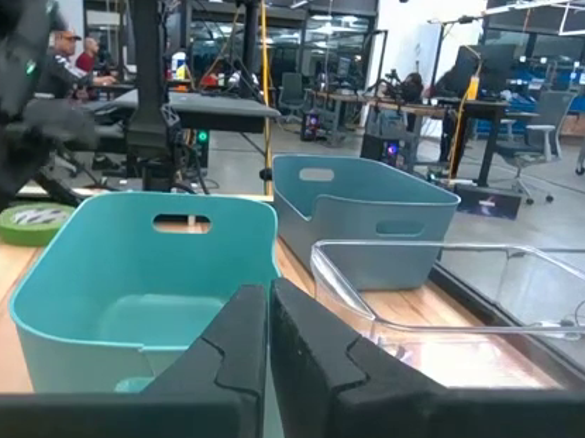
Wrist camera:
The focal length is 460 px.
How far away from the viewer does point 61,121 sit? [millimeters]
339 mm.
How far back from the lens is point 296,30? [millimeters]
5152 mm.
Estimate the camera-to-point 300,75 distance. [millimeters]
5266 mm.
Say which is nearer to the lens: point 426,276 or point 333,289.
Point 333,289.
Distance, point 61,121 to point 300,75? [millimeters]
5174 mm.
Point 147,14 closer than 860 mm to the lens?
Yes.
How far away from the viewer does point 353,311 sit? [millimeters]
313 mm.
